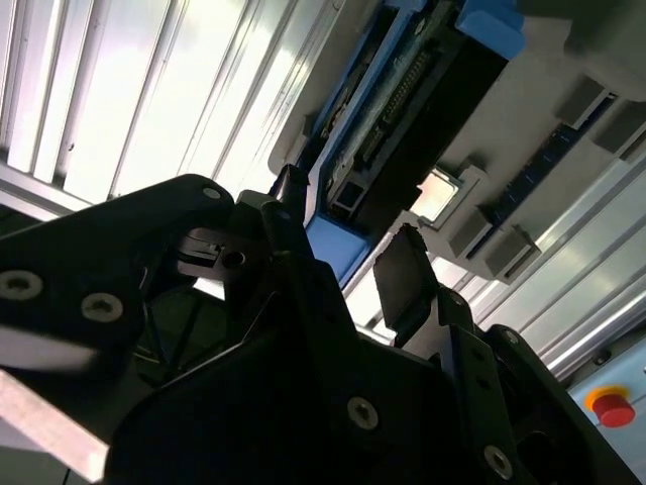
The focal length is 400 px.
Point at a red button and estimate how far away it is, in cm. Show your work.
Position in the image: (616, 413)
Edges: (598, 419), (627, 402)
Apparent size = √((627 − 598)² + (419 − 402)²) = 34 px
Real size ≈ 2.8 cm
Distance = focal length × real size / apparent size = 400 × 2.8 / 34 = 32.9 cm
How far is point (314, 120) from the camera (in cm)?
26.2
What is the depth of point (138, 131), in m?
0.28
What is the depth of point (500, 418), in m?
0.08
